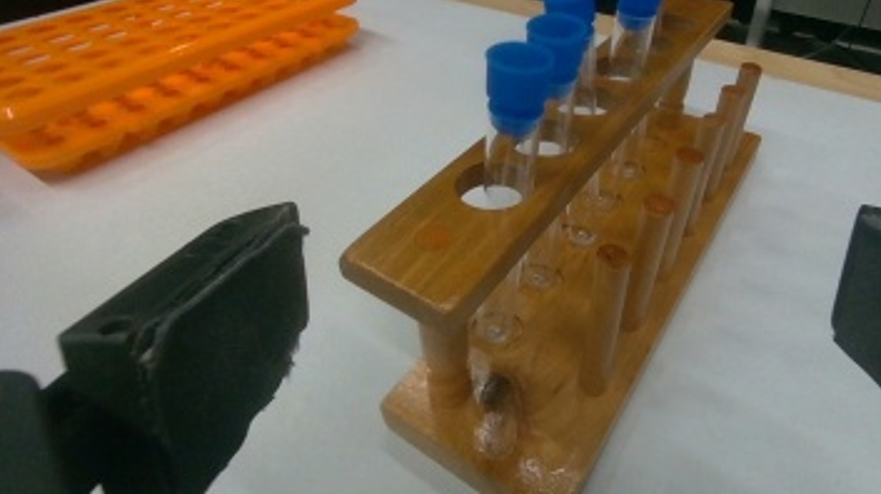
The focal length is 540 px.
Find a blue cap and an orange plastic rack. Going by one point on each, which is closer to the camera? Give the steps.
Blue cap: at (520, 61), depth ≈ 13.3 cm
Orange plastic rack: at (103, 73), depth ≈ 29.8 cm
Comparison: 13.3 < 29.8
Closer: blue cap
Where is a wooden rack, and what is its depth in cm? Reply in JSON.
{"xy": [438, 253], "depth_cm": 13.1}
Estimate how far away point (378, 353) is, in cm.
21.0
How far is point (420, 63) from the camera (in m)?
0.414
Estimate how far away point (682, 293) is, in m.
0.215
